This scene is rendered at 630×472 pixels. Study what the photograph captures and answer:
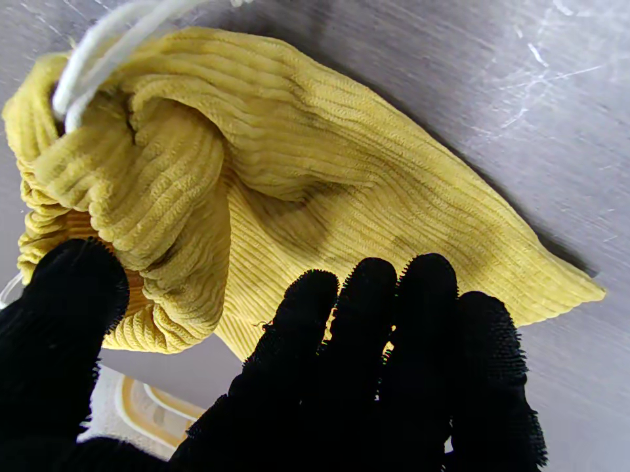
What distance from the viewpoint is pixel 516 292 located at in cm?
14.1

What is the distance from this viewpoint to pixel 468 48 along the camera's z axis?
9.8 cm

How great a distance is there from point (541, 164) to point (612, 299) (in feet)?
0.242

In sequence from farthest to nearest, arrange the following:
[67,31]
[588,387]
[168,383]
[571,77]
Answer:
[168,383] → [588,387] → [67,31] → [571,77]

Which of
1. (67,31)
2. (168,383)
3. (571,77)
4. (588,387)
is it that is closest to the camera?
(571,77)

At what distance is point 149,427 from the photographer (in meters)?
0.399

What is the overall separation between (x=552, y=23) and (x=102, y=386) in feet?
1.629

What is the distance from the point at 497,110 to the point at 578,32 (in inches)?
0.92

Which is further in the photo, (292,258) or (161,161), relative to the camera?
(292,258)

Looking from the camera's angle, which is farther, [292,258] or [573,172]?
[292,258]

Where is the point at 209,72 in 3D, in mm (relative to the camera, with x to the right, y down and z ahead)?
(-32, -50, 109)

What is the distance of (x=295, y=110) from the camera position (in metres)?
0.120

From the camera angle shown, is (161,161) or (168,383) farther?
(168,383)

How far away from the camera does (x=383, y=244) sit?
14.4 centimetres

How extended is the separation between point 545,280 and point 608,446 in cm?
18.4

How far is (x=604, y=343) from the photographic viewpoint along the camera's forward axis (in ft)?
0.544

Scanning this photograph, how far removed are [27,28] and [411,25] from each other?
132 millimetres

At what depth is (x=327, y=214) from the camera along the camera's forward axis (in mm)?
140

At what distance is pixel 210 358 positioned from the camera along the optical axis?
30.7 centimetres

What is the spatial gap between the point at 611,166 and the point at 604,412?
169mm

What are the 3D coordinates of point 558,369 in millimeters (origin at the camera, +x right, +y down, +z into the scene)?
(123, 68, 188)

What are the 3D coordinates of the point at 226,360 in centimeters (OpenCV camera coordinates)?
(-7.7, 10.7, 30.1)

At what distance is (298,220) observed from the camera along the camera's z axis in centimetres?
14.8
